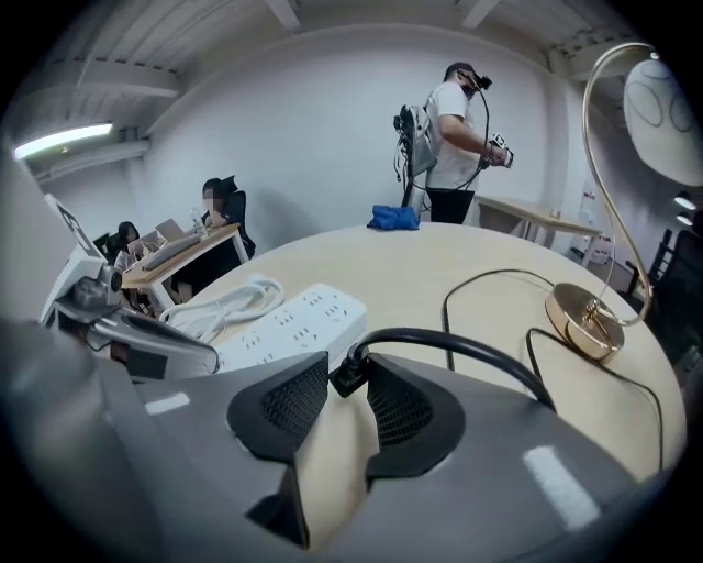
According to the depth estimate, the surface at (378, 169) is 1319 millimeters from the camera.
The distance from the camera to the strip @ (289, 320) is 165 millimeters.
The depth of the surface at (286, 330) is 155 millimeters.
